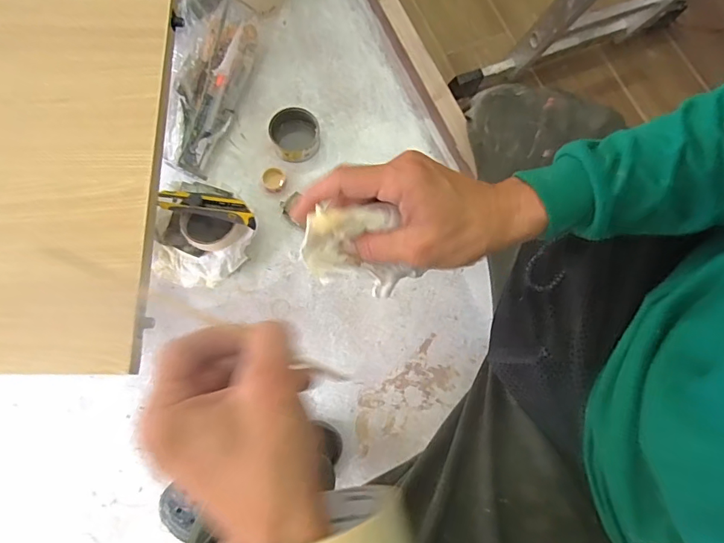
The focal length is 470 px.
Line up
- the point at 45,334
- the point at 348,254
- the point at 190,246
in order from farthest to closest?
the point at 190,246 → the point at 45,334 → the point at 348,254

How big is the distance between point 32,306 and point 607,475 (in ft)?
1.476

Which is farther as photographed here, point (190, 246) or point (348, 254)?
point (190, 246)

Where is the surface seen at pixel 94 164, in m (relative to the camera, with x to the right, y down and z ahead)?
(-0.244, -0.098, 0.421)

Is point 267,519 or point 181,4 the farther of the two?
point 181,4

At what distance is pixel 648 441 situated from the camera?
28.4cm

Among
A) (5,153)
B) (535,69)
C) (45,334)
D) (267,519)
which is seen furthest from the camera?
(535,69)

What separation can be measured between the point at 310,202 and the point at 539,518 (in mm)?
270

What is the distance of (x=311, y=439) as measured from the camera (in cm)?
21.6

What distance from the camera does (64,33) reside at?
0.459 meters

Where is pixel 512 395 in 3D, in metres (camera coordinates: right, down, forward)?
(0.124, 0.102, 0.397)

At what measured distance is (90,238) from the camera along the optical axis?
15.93 inches

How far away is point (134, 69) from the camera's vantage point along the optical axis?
1.470 ft

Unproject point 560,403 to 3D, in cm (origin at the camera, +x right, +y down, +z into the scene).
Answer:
(15.3, 10.1, 37.2)

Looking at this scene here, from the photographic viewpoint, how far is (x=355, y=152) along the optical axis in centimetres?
81.6

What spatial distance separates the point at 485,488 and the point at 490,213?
0.199 m

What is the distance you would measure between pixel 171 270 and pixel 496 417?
0.523 meters

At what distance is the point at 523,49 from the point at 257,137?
2.429 feet

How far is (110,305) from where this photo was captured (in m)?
0.390

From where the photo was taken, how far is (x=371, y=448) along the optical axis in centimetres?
70.3

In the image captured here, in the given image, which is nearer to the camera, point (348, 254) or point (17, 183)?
point (348, 254)

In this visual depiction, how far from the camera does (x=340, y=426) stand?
70.4 centimetres

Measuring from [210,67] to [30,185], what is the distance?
477mm
